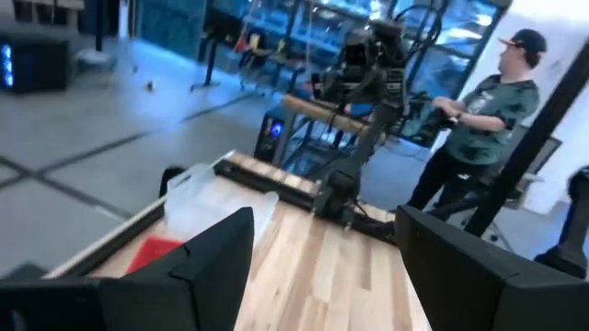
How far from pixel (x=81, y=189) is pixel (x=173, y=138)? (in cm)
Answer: 119.0 cm
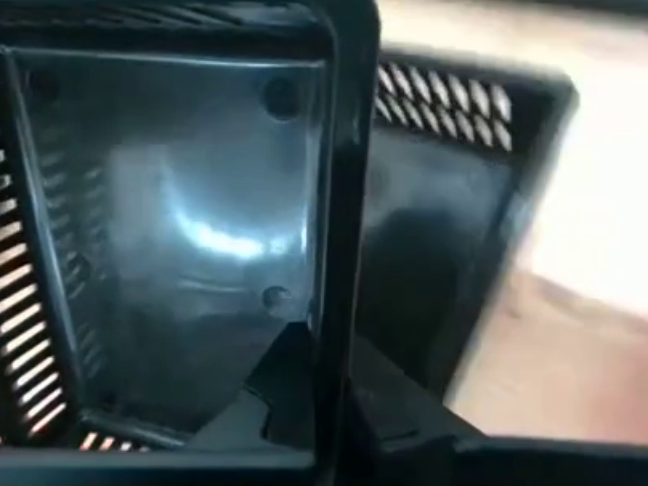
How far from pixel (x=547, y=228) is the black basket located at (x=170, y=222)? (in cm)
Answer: 15.5 cm
